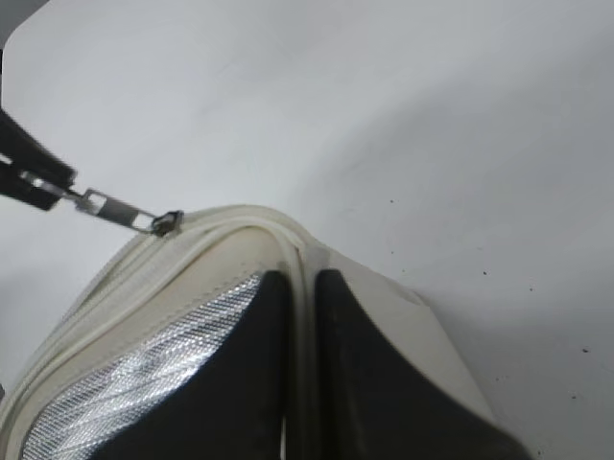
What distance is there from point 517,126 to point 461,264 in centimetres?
7.4

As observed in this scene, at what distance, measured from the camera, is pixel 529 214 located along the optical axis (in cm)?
22.3

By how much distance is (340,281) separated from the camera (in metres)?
0.110

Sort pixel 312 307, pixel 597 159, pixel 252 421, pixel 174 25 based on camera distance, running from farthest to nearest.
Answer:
pixel 174 25, pixel 597 159, pixel 312 307, pixel 252 421

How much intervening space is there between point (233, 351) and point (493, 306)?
0.170 metres

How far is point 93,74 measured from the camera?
43.9 centimetres

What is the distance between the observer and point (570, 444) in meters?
0.192

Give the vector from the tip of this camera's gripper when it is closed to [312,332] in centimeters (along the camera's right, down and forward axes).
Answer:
(0.2, 0.1, -1.7)

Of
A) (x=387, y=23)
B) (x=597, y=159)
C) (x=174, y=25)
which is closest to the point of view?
(x=597, y=159)

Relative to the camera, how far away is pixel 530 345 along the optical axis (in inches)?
8.21

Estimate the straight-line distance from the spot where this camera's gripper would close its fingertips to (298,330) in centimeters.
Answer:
1.7

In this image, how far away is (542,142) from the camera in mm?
229

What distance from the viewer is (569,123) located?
0.741 feet

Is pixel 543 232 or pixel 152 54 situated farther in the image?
pixel 152 54

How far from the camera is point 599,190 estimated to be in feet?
0.696

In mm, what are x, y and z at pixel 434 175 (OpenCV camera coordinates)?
(67, -20, 251)

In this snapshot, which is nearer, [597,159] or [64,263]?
[597,159]

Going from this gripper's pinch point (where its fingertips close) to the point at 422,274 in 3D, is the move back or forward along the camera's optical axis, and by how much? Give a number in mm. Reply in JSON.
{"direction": "forward", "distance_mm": 119}

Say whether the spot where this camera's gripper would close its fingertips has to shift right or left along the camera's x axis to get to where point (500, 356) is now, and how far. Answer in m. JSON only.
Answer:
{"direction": "right", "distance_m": 0.087}

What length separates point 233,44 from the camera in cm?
35.6

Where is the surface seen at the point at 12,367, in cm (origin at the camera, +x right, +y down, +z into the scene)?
(-23.7, 12.4, 37.9)

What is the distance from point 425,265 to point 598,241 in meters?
0.076

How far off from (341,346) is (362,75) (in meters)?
0.236

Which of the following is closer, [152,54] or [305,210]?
[305,210]

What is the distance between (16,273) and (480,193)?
387 mm

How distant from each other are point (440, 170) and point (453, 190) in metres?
0.013

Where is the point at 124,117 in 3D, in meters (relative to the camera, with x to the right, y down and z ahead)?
(-0.155, -0.080, 0.398)
